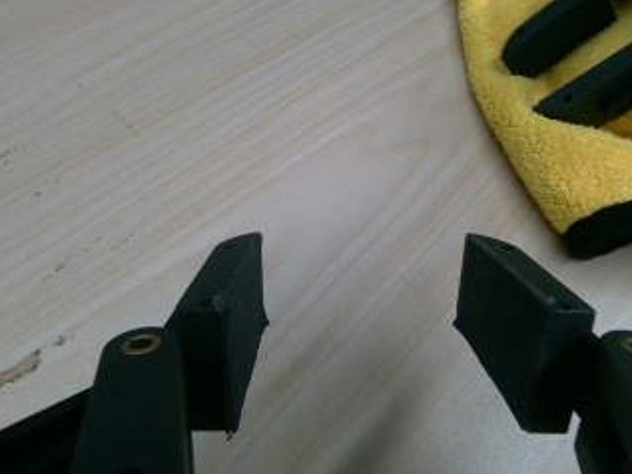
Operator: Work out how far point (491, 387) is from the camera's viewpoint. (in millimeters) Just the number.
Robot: 121
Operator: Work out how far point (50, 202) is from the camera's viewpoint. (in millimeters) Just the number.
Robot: 153
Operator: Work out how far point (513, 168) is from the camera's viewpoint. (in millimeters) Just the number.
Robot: 163
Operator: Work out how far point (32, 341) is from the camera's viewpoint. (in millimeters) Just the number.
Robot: 127
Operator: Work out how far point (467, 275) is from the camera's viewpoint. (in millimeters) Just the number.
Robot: 96
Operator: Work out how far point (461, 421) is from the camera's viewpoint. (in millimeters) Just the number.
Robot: 116
